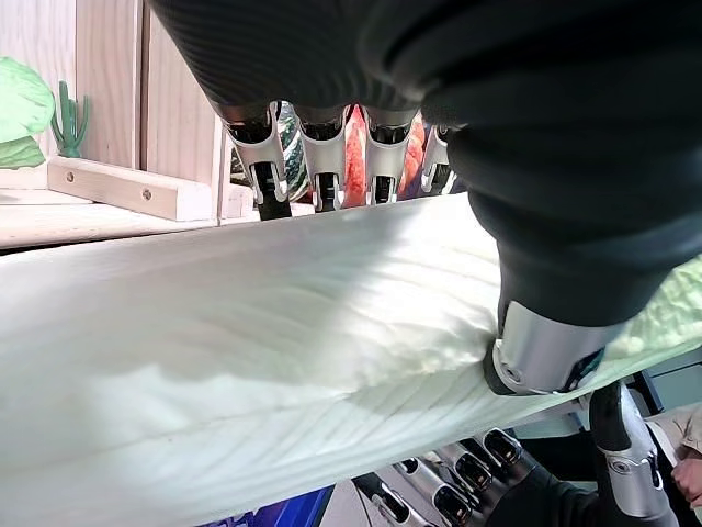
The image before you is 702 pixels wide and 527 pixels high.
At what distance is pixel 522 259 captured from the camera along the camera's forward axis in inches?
2.53

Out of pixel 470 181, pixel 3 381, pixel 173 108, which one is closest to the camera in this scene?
pixel 470 181

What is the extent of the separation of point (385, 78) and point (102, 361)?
9.7 cm

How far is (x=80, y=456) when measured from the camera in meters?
0.08

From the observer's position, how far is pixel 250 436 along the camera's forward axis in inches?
3.51

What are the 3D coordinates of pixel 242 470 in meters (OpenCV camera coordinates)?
(-0.030, 0.049, 0.090)

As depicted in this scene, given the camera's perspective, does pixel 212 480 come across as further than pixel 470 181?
Yes

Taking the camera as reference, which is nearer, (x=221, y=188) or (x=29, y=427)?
(x=29, y=427)

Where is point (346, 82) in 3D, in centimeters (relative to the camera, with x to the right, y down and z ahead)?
(-0.3, -4.2, 7.2)

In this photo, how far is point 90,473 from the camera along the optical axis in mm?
81

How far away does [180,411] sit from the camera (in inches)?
3.40

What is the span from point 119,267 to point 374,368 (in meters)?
0.09

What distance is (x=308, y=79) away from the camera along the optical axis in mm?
72

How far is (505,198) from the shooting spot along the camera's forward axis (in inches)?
2.24

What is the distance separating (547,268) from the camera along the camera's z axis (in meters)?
0.06

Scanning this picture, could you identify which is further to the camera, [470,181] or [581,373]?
[581,373]

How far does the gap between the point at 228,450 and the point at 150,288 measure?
0.05m

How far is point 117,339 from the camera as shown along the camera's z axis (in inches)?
3.71

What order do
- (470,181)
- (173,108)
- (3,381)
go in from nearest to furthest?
(470,181), (3,381), (173,108)

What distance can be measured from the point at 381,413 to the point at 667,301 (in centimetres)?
11.0

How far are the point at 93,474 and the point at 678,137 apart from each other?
0.411 ft

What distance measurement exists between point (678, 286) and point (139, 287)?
18.1 centimetres

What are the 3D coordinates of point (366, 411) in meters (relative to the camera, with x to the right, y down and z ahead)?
(0.002, 0.035, 0.095)
